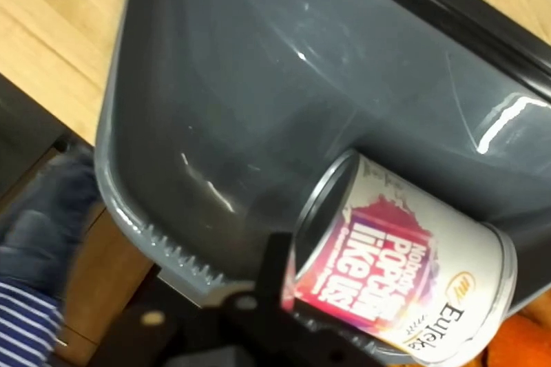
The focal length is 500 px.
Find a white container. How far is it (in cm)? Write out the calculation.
Location: (408, 268)
Edges: (365, 332), (438, 200)
Apparent size = sqrt((438 - 365)**2 + (332 - 200)**2) = 151 px
Physical size ~ 7.1 cm
Distance from the camera = focal length * physical size / apparent size = 500 * 7.1 / 151 = 23.5 cm
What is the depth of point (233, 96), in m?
0.264
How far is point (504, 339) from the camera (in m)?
0.308
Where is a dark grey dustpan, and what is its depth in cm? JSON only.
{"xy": [301, 55], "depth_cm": 23.3}
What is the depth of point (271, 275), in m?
0.127
